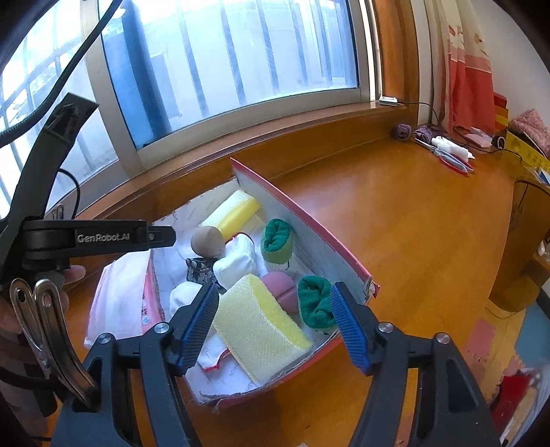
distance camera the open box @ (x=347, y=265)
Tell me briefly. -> 15.6 centimetres from the camera.
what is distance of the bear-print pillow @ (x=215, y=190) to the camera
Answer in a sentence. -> I can't see the bear-print pillow here.
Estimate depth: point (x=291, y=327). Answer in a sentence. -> The depth is 15.9 centimetres.
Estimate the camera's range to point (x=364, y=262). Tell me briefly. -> 24.6 centimetres or so.
